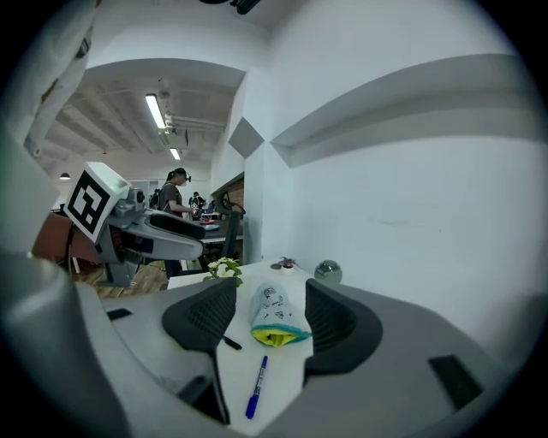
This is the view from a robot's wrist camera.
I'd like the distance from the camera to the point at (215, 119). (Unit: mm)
2279 mm.
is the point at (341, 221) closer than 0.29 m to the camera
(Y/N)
N.
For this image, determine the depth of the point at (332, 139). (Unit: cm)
53 cm.
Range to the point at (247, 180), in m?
1.00 m.
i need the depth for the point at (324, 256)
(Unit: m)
0.61 m.
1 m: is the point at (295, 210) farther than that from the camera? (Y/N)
N.
